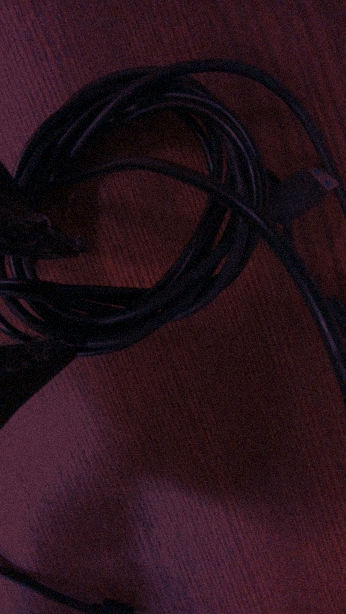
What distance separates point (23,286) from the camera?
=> 107 millimetres
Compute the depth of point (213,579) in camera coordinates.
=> 155 millimetres
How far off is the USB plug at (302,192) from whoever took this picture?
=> 116 millimetres
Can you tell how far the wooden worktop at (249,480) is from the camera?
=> 148 millimetres
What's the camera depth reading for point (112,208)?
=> 132 millimetres
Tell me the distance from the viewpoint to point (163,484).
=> 148 millimetres
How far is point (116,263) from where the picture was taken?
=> 135 millimetres
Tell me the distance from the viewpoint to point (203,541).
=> 152 millimetres
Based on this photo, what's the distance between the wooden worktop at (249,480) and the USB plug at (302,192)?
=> 130 millimetres
